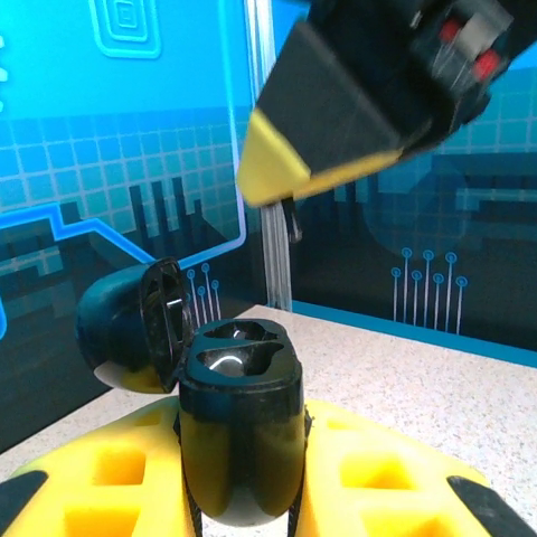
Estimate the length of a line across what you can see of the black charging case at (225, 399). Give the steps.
True size ≈ 5.0 cm
Edge pixels: (126, 269), (298, 493)
Size in pixels = √((298 − 126)² + (493 − 269)²) = 282 px
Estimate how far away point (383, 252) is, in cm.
79.1
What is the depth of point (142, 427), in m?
0.07
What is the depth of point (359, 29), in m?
0.15
